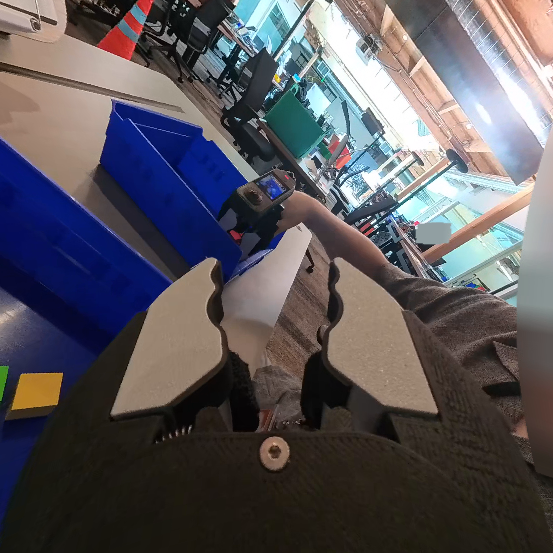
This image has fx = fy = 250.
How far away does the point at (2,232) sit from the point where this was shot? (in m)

0.23 m

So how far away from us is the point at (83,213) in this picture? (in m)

0.22 m

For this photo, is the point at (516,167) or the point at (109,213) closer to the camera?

the point at (109,213)

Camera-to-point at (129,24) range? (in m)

1.63 m

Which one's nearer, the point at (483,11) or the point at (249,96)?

the point at (249,96)

